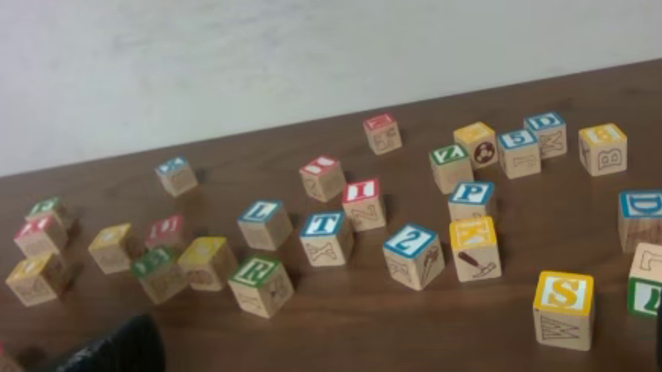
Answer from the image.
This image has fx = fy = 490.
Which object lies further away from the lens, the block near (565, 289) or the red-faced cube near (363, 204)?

the red-faced cube

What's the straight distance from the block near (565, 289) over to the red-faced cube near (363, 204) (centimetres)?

around 18.0 centimetres

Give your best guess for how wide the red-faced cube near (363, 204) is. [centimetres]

around 3.1 centimetres

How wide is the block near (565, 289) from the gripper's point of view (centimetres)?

around 3.1 centimetres

